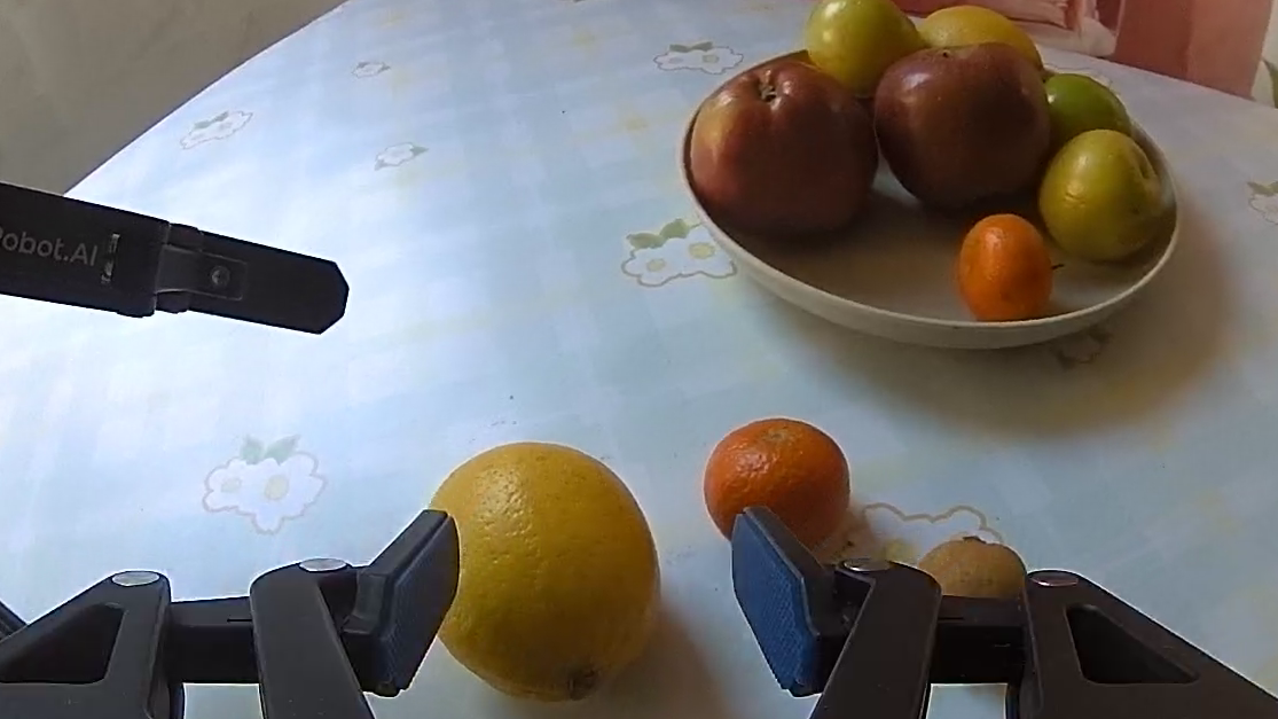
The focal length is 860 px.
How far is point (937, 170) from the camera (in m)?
0.282
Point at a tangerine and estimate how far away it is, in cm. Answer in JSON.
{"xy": [777, 482], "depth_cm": 20.4}
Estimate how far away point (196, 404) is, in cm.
29.8
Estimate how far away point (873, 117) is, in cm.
29.7
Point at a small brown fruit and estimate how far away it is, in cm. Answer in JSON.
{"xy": [972, 568], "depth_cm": 18.0}
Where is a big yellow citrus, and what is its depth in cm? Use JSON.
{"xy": [548, 585], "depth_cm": 16.8}
